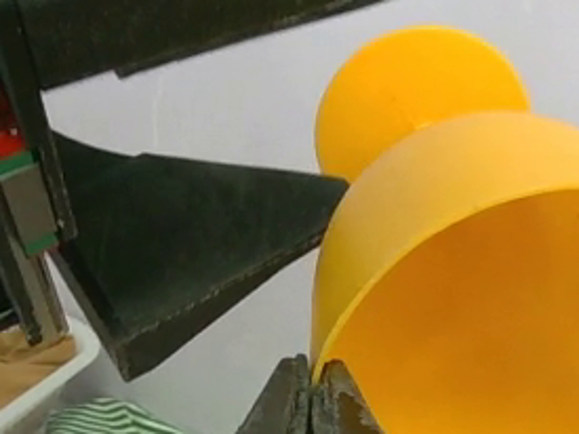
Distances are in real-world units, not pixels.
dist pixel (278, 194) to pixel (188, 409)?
0.558 m
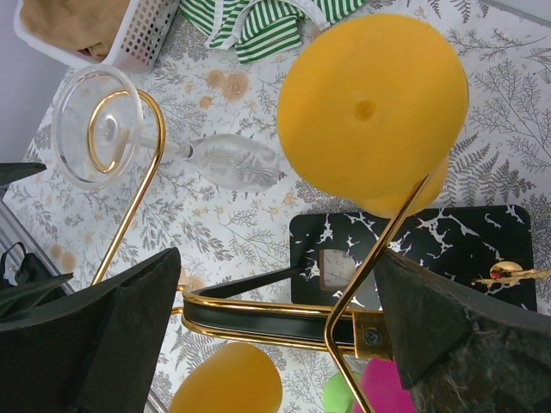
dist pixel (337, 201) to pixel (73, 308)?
0.381 m
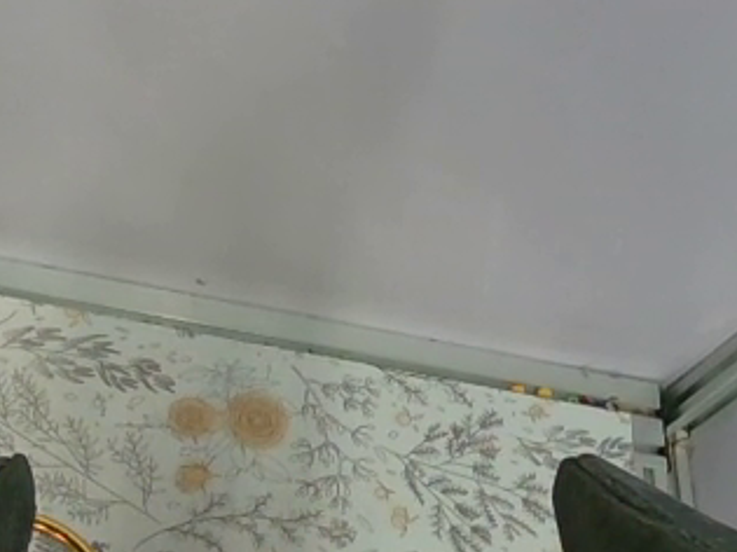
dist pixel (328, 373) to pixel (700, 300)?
0.242 m
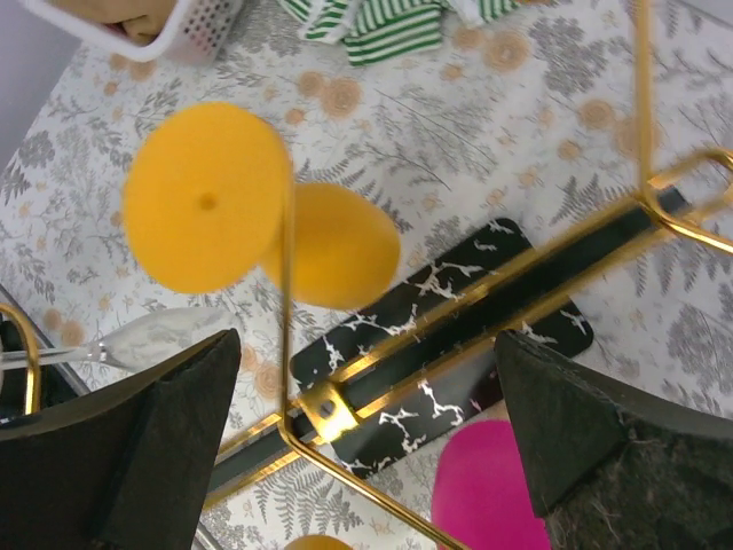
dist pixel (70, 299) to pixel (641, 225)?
0.643 m
